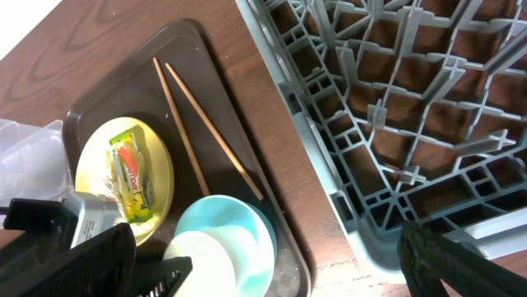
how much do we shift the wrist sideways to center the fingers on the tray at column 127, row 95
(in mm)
left by 209
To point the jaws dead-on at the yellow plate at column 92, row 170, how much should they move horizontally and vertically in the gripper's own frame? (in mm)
left by 265, down by 134
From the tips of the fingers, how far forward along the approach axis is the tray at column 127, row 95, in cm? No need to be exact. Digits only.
33
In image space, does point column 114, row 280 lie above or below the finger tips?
below
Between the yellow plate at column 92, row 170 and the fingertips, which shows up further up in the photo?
the yellow plate at column 92, row 170
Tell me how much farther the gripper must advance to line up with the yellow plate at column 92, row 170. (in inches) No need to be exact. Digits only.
11
